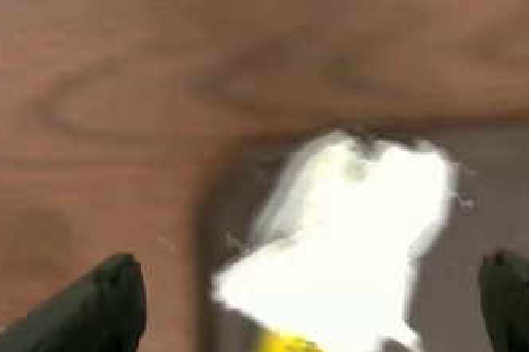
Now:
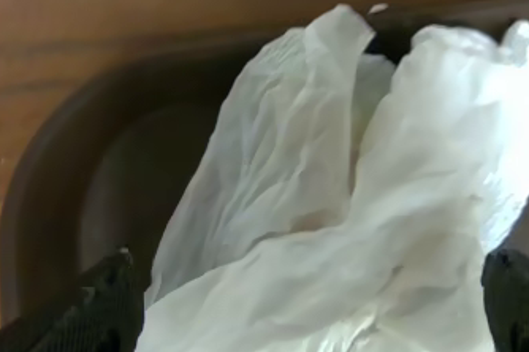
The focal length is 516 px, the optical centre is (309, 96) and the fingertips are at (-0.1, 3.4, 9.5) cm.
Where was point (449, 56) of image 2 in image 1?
[387, 150]
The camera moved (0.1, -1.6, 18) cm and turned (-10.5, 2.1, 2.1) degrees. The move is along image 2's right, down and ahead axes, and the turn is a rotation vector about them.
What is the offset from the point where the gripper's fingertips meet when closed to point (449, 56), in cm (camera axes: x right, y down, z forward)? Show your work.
In image 1: (387, 150)
Lens distortion: small
Without the rotation = (387, 150) rotated by (10.5, -2.1, -2.1) degrees = (368, 53)
Shift in x = 368 - 449 = -81 px
Pixels from centre = 368 - 309 = 59 px
Depth = (focal length · move right - pixels from centre · move ahead) / shift = (516 · 0.1 - 59 · 18) / (-81) = (51.6 - 1062) / (-81) = -1010.4 / (-81) = 12.5 cm
Right of the camera = (x - centre x) · depth / focal length = (449 - 309) · 12.5 / 516 = 3.4 cm
Down from the camera = (y - centre y) · depth / focal length = (56 - 96) · 12.5 / 516 = -1.0 cm
From the fingertips = (right, down, depth) - fingertips = (3.4, -1.0, 12.5) - (-0.1, 3.4, 9.5) = (3.5, -4.4, 3.0) cm
Would closing now pinch that exact spot? no
